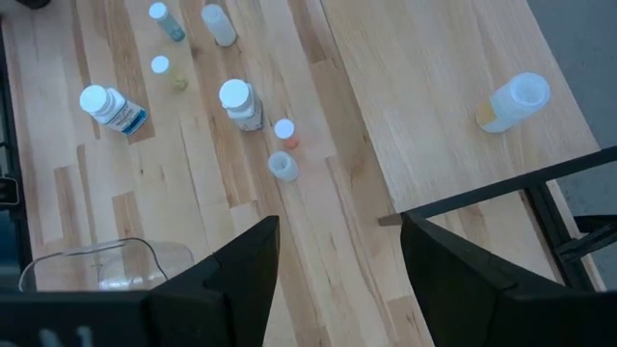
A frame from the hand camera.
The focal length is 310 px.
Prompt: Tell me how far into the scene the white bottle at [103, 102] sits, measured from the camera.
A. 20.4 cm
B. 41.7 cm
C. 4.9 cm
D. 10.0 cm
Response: B.

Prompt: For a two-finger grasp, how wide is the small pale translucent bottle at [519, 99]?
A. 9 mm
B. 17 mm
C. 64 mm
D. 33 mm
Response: D.

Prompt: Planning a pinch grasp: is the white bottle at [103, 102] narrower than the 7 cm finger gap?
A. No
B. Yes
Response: B.

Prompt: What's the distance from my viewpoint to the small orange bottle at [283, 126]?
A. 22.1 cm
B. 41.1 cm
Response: B.

